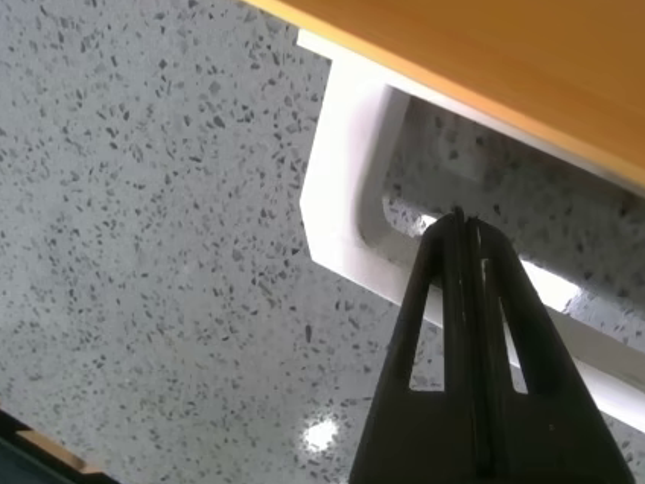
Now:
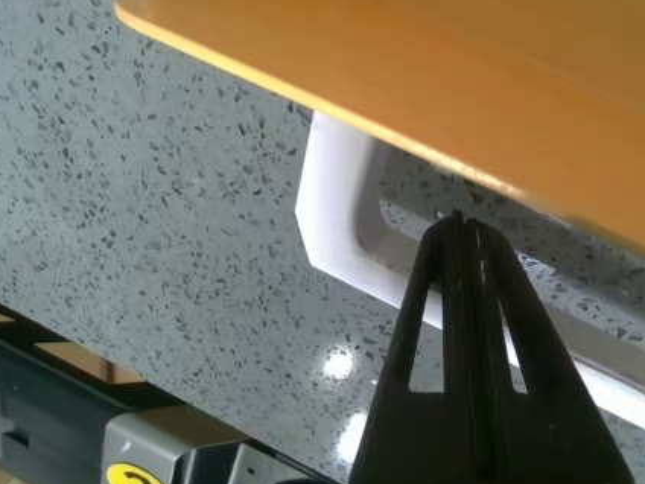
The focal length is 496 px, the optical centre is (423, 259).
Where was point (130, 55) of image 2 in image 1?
[128, 231]
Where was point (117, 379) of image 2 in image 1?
[91, 469]
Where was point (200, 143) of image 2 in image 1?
[178, 298]
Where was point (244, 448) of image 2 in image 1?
out of view
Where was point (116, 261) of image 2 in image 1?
[101, 379]
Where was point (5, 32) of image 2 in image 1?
[33, 205]
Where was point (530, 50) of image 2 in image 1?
hidden
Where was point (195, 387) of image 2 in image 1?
out of view
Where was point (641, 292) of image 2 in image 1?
hidden
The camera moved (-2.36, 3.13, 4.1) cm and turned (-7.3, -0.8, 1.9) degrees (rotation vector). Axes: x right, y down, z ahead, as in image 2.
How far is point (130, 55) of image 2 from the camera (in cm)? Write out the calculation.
Same point in image 1: (128, 231)
Lens distortion: small
With the camera's turn undone = (128, 231) rotated by (7.3, 0.8, -1.9) degrees = (131, 177)
Shift in y = 177 - 55 = 122 px
Pixels from centre = 177 - 259 = -82 px
Depth = (focal length × move down - pixels from centre × move ahead) / shift = (496 × 3.13 - (-82) × 4.1) / 122 = (1552.48 - (-336.2)) / 122 = 1888.68 / 122 = 15.5 cm
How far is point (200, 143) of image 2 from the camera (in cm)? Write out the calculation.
Same point in image 1: (178, 298)
Lens distortion: small
With the camera's turn undone = (178, 298) rotated by (7.3, 0.8, -1.9) degrees = (188, 243)
Shift in y = 243 - 143 = 100 px
Pixels from centre = 243 - 259 = -16 px
Depth = (focal length × move down - pixels from centre × move ahead) / shift = (496 × 3.13 - (-16) × 4.1) / 100 = (1552.48 - (-65.6)) / 100 = 1618.08 / 100 = 16.2 cm
